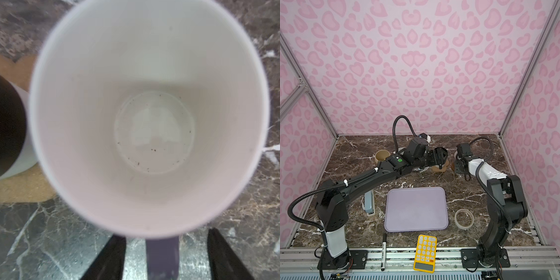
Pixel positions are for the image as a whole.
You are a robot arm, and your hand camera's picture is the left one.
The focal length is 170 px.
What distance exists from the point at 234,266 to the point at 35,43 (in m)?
0.216

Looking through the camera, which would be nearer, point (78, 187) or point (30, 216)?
point (78, 187)

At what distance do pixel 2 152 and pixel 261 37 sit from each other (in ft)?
0.748

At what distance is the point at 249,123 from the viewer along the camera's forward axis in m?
0.061

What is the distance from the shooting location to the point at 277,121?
14.3 centimetres

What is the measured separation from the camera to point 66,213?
160 millimetres

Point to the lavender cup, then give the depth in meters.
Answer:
(147, 110), 0.144 meters

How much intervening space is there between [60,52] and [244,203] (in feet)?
0.559

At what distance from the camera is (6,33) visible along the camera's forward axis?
175mm

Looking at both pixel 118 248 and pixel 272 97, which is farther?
pixel 272 97

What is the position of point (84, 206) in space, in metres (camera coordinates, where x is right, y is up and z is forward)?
(-0.019, -0.022, 0.063)

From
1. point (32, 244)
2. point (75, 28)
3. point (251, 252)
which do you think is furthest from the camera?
point (32, 244)

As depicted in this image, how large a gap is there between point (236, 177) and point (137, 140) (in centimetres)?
9.5

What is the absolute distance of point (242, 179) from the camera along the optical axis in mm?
56

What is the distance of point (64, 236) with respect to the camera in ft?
0.522

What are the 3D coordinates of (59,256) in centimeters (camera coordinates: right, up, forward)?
(-6.9, -9.6, 15.9)

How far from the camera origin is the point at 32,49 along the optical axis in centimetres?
17.2

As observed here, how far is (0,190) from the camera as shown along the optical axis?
16.0cm
